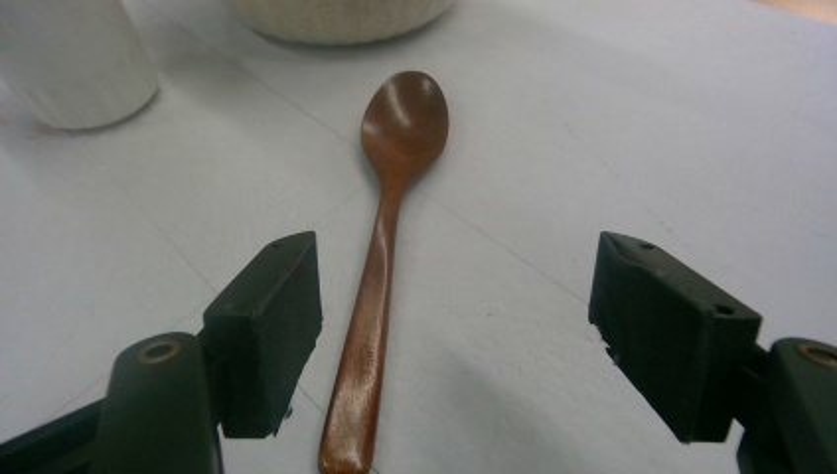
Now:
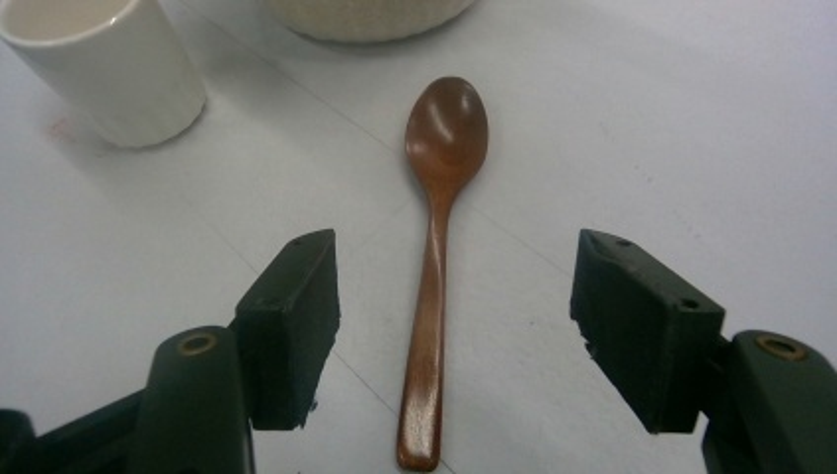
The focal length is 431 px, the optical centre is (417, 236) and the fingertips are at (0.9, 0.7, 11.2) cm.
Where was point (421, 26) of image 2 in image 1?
[386, 29]
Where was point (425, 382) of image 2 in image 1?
[361, 374]
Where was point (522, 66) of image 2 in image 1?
[486, 71]
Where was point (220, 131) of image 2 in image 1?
[167, 118]
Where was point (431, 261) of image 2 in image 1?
[376, 246]
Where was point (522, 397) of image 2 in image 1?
[475, 397]
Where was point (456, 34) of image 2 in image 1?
[422, 43]
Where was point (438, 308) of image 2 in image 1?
[381, 295]
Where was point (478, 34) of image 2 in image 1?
[444, 44]
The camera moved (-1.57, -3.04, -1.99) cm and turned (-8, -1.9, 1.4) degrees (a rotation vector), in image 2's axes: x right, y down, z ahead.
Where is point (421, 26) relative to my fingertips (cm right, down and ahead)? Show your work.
In image 1: (386, 29)
Lens distortion: small
With the camera's turn undone = (386, 29) rotated by (8, 1.9, -1.4) degrees = (392, -50)
Shift in y = -50 - 26 = -76 px
Pixels from centre = -50 - 236 = -286 px
Depth = (focal length · move down - pixels from centre · move ahead) / shift = (431 · (-3.04) - (-286) · (-1.99)) / (-76) = (-1310.24 - 569.14) / (-76) = -1879.38 / (-76) = 24.7 cm
Right of the camera = (x - centre x) · depth / focal length = (421 - 417) · 24.7 / 431 = 0.2 cm
Down from the camera = (y - centre y) · depth / focal length = (26 - 236) · 24.7 / 431 = -12.0 cm
Offset = (right, down, depth) - fingertips = (0.2, -12.0, 24.7) - (0.9, 0.7, 11.2) = (-0.7, -12.7, 13.5) cm
Between the fingers? no
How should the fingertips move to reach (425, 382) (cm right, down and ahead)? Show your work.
In image 1: (361, 374)
Lens distortion: small
With the camera's turn undone = (361, 374) rotated by (8, 1.9, -1.4) degrees = (380, 311)
Shift in y = 311 - 382 = -71 px
Pixels from centre = 311 - 236 = 75 px
Depth = (focal length · move down - pixels from centre · move ahead) / shift = (431 · (-3.04) - 75 · (-1.99)) / (-71) = (-1310.24 - (-149.25)) / (-71) = -1160.99 / (-71) = 16.4 cm
Right of the camera = (x - centre x) · depth / focal length = (425 - 417) · 16.4 / 431 = 0.3 cm
Down from the camera = (y - centre y) · depth / focal length = (382 - 236) · 16.4 / 431 = 5.6 cm
Offset = (right, down, depth) - fingertips = (0.3, 5.6, 16.4) - (0.9, 0.7, 11.2) = (-0.6, 4.9, 5.2) cm
Between the fingers? no
